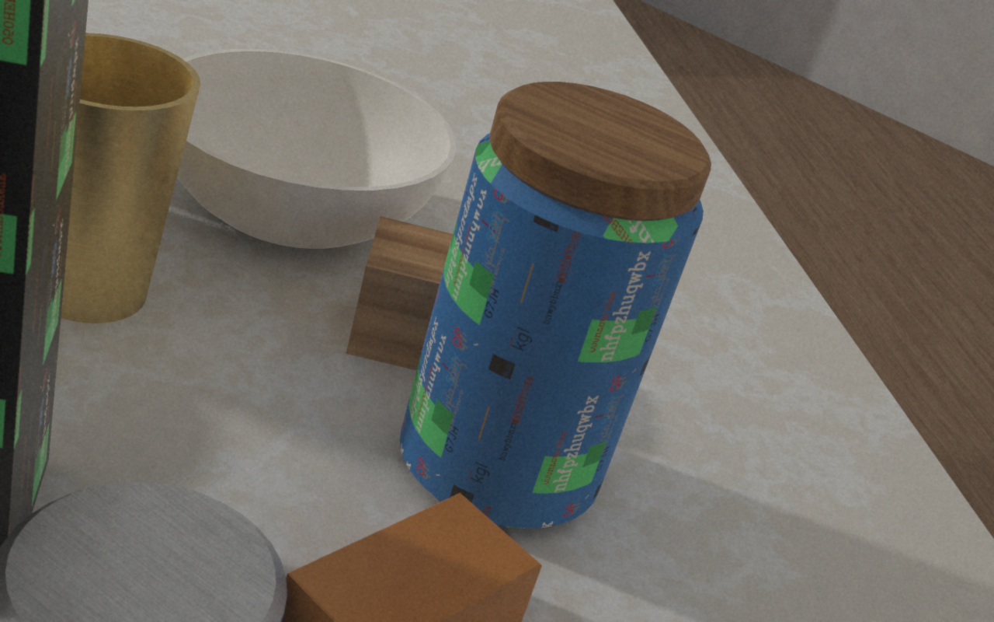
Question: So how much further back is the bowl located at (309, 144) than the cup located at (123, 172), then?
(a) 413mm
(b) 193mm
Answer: (b) 193mm

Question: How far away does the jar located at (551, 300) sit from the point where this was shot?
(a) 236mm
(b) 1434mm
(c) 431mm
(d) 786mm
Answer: (c) 431mm

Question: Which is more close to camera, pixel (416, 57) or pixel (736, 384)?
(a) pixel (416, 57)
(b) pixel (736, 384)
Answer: (b) pixel (736, 384)

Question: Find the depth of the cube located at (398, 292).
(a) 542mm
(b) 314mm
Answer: (a) 542mm

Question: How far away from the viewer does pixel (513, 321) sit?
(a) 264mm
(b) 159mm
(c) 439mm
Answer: (c) 439mm

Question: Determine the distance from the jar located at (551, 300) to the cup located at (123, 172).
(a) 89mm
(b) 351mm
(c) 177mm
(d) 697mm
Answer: (c) 177mm

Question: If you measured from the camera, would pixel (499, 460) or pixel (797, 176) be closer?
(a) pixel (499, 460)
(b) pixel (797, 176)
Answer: (a) pixel (499, 460)

